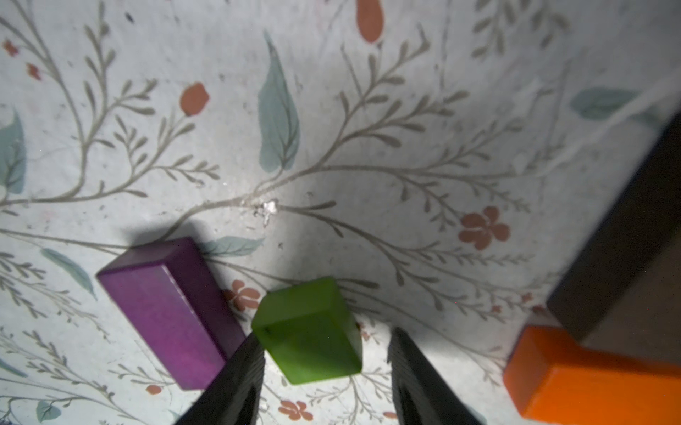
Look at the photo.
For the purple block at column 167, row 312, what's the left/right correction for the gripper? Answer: Roughly 5.6 centimetres left for the purple block at column 167, row 312.
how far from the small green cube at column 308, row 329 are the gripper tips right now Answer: About 2.2 centimetres from the small green cube at column 308, row 329.
